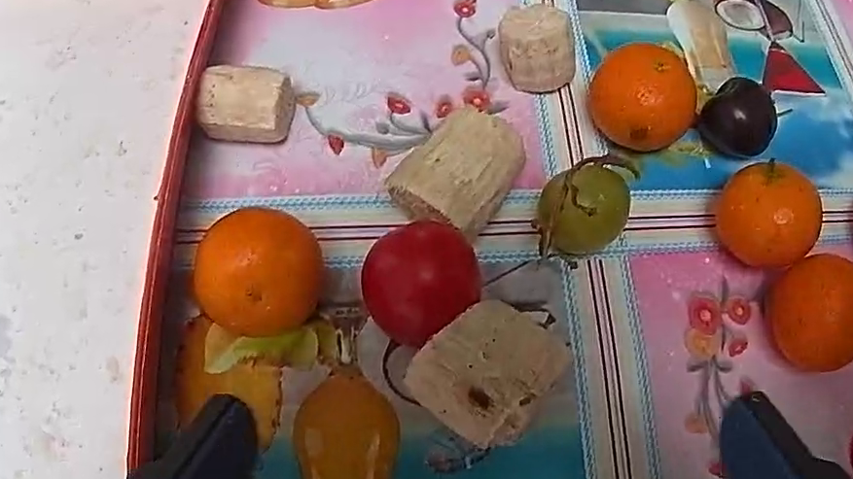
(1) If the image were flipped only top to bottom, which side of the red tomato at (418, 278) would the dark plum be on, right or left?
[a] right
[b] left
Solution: [a]
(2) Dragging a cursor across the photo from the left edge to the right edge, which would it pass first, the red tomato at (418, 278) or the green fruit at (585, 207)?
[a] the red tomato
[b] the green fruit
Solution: [a]
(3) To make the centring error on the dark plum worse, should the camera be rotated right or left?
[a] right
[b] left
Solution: [b]
